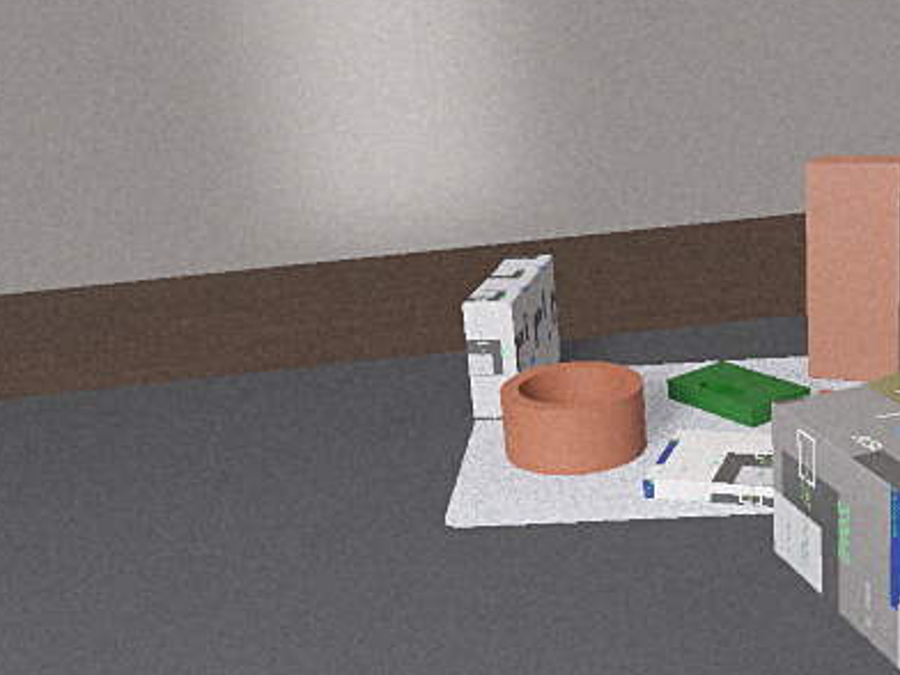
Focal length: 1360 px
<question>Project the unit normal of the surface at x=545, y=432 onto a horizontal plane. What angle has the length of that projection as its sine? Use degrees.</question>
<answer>90 deg.</answer>
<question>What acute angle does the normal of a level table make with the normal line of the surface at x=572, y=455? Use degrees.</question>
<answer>90 deg.</answer>
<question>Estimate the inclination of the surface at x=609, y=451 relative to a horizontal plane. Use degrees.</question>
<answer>90 deg.</answer>
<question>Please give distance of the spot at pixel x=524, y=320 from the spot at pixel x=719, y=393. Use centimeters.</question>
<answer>16.0 centimetres.</answer>
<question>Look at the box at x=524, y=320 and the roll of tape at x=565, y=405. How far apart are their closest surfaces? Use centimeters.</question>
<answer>2.4 centimetres.</answer>
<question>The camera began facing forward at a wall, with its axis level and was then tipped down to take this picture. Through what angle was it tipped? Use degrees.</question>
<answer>17 deg.</answer>
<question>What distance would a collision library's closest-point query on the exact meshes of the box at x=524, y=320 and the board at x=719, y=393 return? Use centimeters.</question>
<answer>10.5 centimetres.</answer>
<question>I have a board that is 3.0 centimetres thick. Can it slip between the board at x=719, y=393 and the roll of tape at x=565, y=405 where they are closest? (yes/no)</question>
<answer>Yes.</answer>
